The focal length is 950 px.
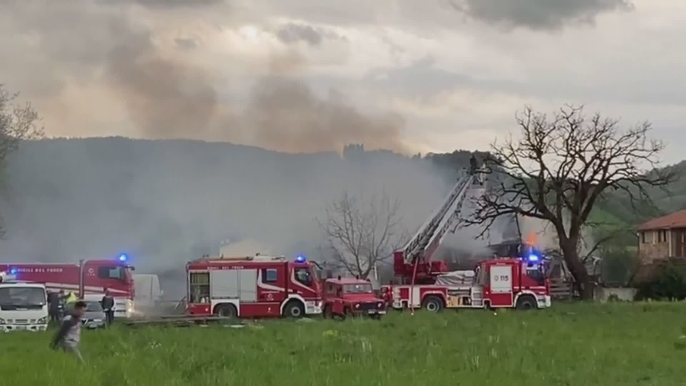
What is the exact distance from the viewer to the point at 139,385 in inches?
496

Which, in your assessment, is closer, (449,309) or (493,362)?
(493,362)

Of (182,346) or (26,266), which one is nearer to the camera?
(182,346)

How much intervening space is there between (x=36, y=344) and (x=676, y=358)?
14117mm

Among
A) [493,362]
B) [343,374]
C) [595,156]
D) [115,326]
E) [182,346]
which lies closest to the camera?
[343,374]

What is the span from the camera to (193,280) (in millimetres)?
42594

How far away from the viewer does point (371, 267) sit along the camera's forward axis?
66688 mm

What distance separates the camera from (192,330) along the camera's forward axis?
28.4 meters

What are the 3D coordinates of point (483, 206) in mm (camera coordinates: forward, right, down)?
(49562, 7332, 717)

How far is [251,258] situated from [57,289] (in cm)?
889

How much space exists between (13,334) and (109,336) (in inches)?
235

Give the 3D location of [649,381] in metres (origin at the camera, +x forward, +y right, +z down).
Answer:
(15.71, 5.06, 3.12)

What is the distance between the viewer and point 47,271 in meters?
43.8

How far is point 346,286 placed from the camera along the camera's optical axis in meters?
40.2

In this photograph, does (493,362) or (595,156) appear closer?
(493,362)

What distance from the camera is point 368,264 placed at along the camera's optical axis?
67.5 m

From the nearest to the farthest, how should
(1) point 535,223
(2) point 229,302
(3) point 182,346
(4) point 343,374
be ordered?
(4) point 343,374 < (3) point 182,346 < (2) point 229,302 < (1) point 535,223

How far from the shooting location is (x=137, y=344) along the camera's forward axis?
21562mm

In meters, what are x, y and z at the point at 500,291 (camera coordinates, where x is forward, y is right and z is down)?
(43.59, 7.22, 4.51)

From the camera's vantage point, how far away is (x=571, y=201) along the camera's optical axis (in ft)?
170

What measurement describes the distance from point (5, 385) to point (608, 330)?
19.5 metres

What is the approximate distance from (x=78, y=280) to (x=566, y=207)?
1011 inches

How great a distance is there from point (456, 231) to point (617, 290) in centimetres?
1954
